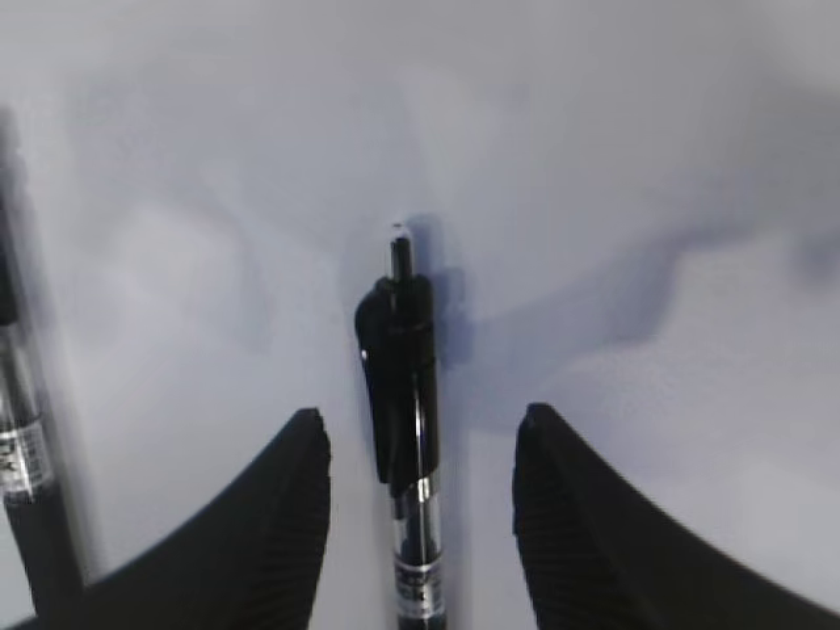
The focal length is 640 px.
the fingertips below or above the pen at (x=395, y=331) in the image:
below
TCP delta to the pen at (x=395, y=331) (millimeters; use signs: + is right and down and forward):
[-4, -13, 13]
